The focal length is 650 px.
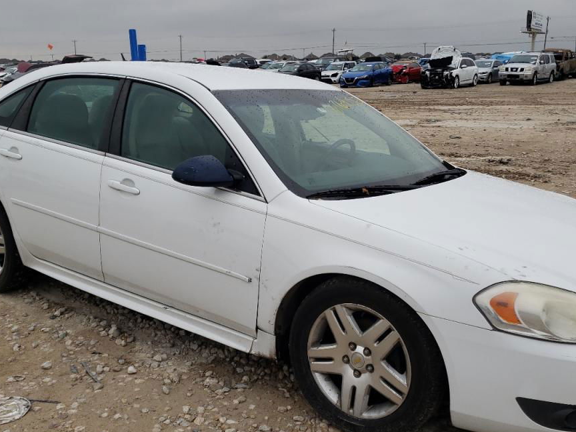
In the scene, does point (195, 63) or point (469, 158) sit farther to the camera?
point (469, 158)

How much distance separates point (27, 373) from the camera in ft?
11.5

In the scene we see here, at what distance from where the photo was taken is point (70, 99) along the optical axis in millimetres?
4037

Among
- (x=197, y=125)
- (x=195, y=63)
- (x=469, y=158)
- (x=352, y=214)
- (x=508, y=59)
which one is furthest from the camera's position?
(x=508, y=59)

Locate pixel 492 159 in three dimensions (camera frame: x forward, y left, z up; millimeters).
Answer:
(10288, -3225, 887)

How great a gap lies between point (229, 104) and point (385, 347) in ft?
4.90

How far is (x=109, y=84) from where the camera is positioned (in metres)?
3.84

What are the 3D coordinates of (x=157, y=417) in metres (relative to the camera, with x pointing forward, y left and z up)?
(3.08, 0.62, -0.96)

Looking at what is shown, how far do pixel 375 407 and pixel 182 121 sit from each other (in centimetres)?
176

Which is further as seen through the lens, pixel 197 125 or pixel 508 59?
pixel 508 59

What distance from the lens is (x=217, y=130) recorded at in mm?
3311

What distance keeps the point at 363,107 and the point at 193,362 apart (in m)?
1.90

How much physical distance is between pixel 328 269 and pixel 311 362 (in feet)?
1.52

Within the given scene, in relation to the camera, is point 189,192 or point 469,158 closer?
point 189,192

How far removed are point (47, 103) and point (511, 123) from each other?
13.4m

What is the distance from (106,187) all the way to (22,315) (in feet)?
4.05

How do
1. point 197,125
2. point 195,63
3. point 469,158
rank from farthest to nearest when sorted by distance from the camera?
point 469,158, point 195,63, point 197,125

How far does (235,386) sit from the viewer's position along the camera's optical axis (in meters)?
3.37

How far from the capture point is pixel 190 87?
349cm

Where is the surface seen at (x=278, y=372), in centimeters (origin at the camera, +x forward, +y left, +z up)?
(351, 5, -85)

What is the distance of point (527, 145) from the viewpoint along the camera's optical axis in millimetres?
11833

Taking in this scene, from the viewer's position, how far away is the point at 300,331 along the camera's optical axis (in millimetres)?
2919

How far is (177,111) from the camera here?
3.51 meters
